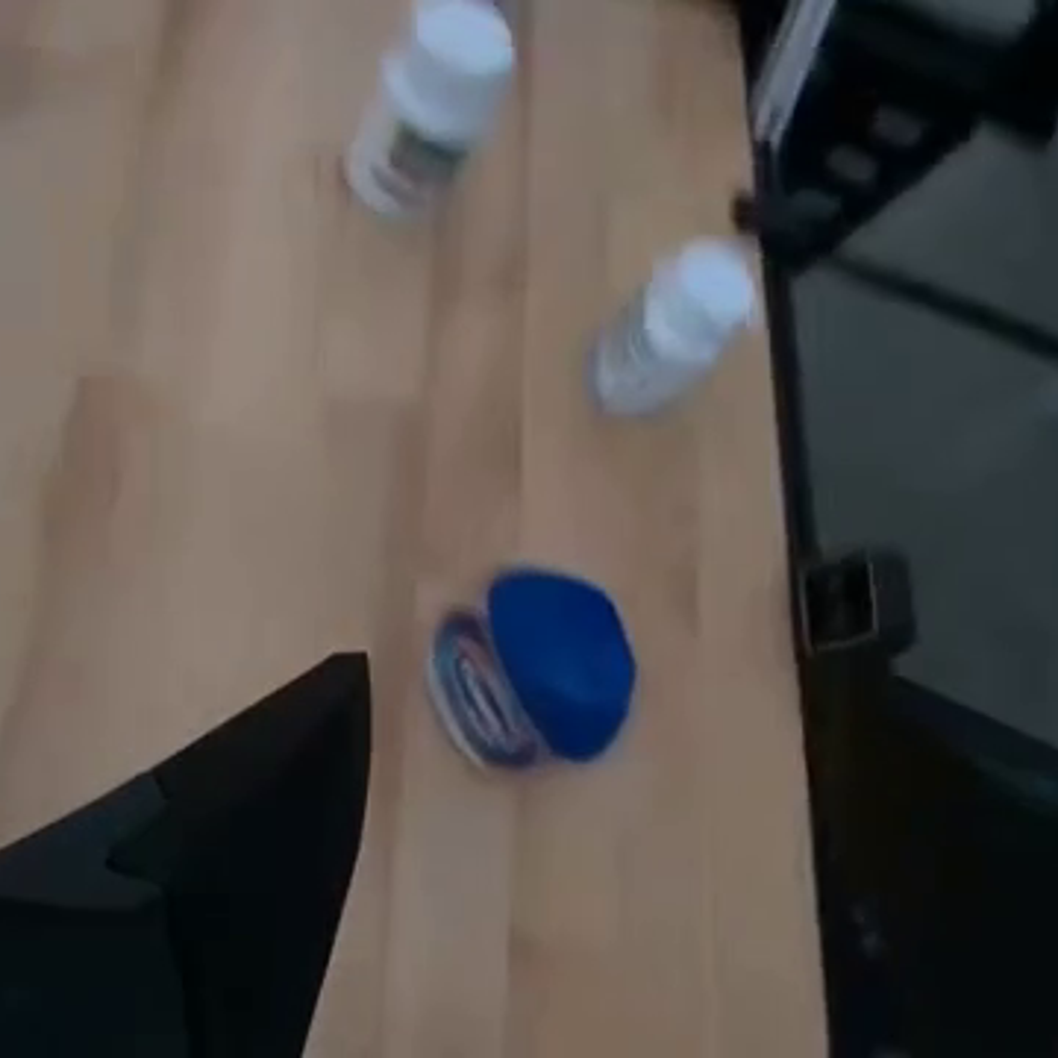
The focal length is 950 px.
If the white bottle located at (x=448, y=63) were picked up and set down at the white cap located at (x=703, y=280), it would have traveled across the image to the right.
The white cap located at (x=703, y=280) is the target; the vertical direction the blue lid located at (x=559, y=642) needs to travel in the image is up.
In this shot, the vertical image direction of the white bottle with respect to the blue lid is up.
